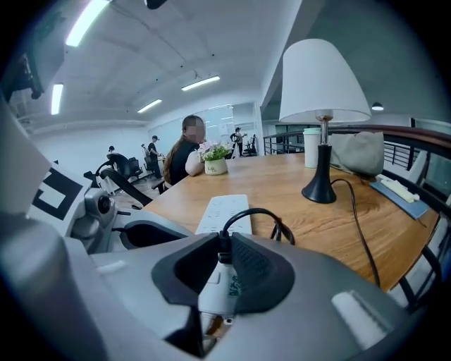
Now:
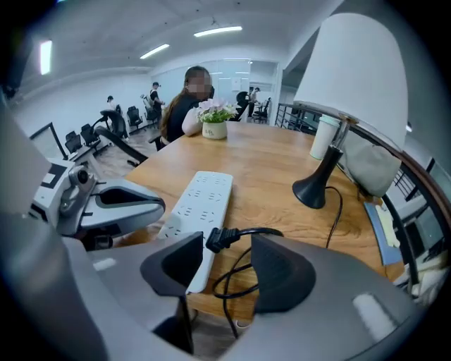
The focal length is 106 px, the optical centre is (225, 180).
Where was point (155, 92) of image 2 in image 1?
[152, 144]
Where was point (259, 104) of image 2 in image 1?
[246, 142]
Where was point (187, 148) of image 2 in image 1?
[194, 185]
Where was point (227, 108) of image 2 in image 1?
[224, 145]
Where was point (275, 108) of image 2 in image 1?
[261, 143]
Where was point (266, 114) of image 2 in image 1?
[254, 150]
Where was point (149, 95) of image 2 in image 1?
[147, 146]
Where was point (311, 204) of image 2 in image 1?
[325, 200]
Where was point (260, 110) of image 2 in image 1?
[248, 147]
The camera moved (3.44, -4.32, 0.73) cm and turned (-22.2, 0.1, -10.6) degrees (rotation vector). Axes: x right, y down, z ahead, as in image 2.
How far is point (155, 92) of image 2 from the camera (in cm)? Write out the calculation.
Same point in image 1: (152, 144)
Lens distortion: too large to triangulate
Depth by eye ≈ 297.0 cm
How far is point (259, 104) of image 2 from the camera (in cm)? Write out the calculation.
Same point in image 1: (246, 142)
Lens distortion: too large to triangulate
Depth by eye ≈ 364.8 cm
